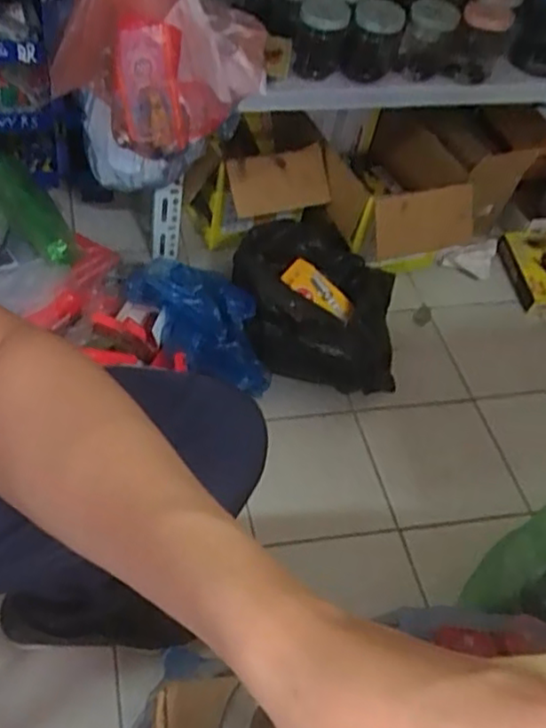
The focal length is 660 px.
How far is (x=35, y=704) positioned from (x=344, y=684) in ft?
2.08

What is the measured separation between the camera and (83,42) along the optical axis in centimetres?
73.7

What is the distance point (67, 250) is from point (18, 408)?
2.177 feet

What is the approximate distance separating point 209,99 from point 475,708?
76.7 centimetres

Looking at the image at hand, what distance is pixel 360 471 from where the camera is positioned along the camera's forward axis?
0.96 meters

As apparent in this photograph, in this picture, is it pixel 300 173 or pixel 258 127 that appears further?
pixel 258 127

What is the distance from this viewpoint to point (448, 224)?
42.50 inches

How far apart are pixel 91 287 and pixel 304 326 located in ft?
1.07

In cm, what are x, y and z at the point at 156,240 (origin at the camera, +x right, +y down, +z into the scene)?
(-20.0, -20.8, 110.3)

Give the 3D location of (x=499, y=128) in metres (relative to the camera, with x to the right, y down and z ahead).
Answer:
(0.395, -0.420, 1.266)

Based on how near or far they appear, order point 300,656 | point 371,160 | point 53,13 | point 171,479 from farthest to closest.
point 371,160, point 53,13, point 171,479, point 300,656

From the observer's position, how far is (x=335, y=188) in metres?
1.09

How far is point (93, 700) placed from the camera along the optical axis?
707mm

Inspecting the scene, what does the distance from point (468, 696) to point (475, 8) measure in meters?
0.95

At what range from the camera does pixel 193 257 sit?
120.6 cm

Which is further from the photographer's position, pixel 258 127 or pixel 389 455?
pixel 258 127

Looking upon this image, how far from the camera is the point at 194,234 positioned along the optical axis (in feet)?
3.89

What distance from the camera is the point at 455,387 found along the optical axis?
107.5 cm

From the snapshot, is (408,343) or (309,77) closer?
(309,77)

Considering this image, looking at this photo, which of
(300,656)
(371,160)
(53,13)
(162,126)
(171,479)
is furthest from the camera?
(371,160)

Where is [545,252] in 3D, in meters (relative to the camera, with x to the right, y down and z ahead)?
(0.460, -0.189, 1.220)

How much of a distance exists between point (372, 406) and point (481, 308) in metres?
0.31

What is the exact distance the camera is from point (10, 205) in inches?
38.01
